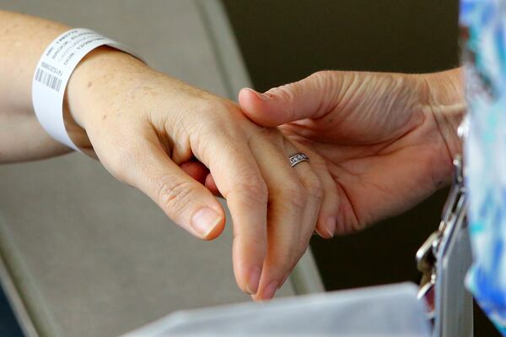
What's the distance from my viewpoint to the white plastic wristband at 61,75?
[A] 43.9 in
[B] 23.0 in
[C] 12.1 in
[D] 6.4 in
B
